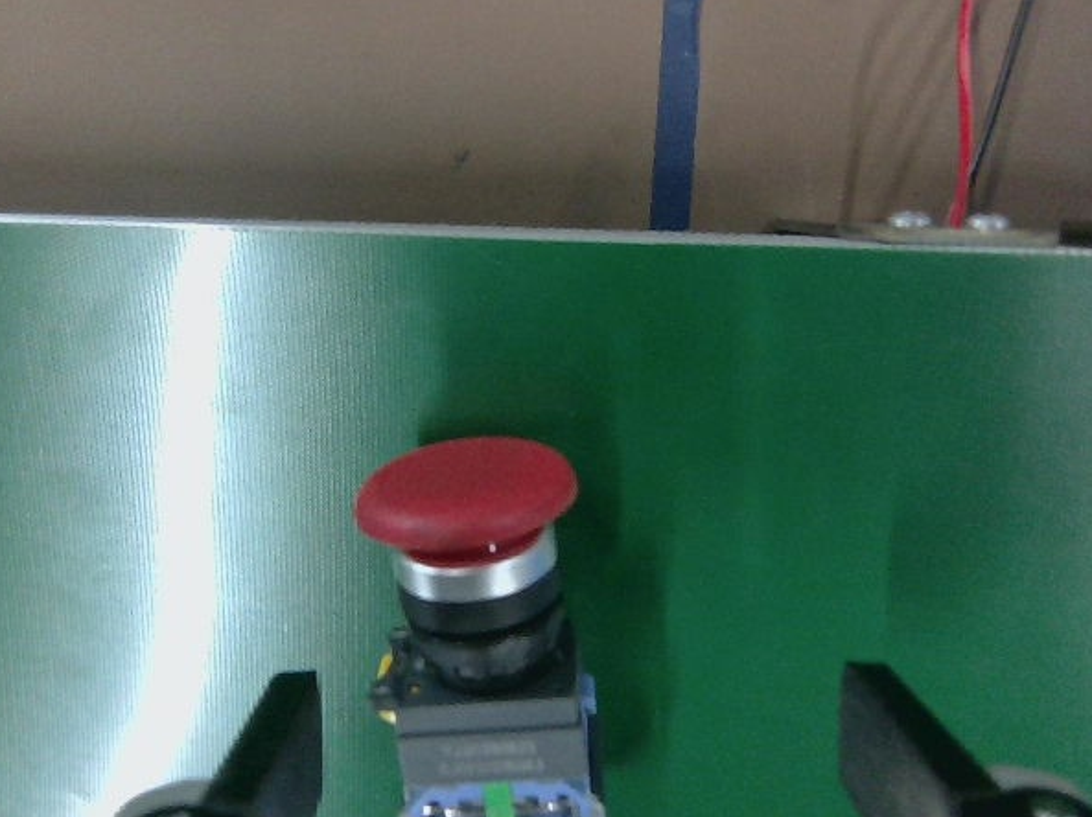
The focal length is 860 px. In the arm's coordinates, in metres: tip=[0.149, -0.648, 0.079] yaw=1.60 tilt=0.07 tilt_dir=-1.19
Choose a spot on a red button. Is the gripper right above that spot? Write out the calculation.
Red button: pixel (474, 499)
Going straight down, the gripper lands at: (574, 687)
Error right in the image ~ -0.016 m
Error up in the image ~ 0.039 m
Image right, in the arm's axes = (cos(yaw), sin(yaw)) = (cos(1.60), sin(1.60)) = (-0.029, 1.000)
Image up, in the arm's axes = (-sin(yaw), cos(yaw)) = (-1.000, -0.029)
Move = error right * image right + error up * image up = -0.016 * (-0.029, 1.000) + 0.039 * (-1.000, -0.029) = (-0.039, -0.017) m
New position = tip + move = (0.149, -0.648) + (-0.039, -0.017) = (0.110, -0.665) m
Distance to move = sqrt((-0.039)**2 + (-0.017)**2) = 0.043 m
Lined up (within 0.02 m)? 0.043 >= 0.02, so no
